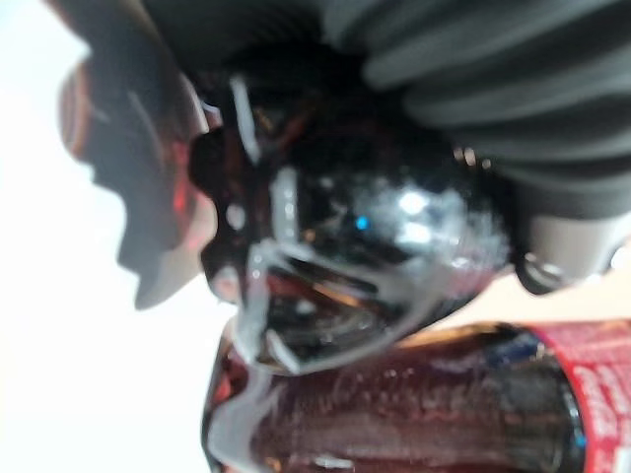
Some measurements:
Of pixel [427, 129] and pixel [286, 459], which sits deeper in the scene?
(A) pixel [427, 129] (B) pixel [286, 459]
(B)
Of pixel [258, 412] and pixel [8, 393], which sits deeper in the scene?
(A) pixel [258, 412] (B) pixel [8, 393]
(A)
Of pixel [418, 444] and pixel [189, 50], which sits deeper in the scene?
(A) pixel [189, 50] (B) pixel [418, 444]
(B)
